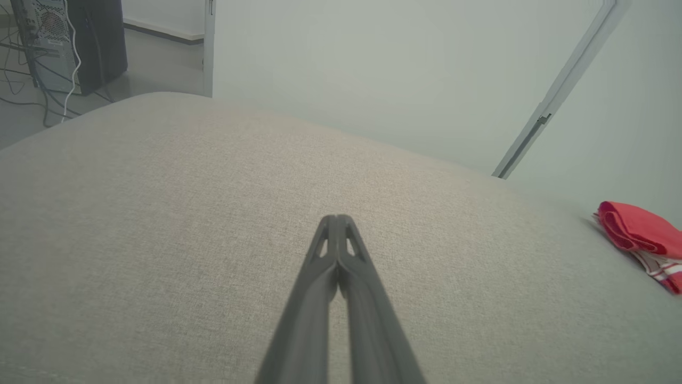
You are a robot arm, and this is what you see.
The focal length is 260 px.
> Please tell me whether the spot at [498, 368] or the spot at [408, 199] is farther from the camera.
The spot at [408, 199]
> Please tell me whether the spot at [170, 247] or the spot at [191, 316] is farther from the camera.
The spot at [170, 247]
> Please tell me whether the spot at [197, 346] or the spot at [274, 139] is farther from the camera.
The spot at [274, 139]
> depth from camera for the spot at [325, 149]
16.3 in
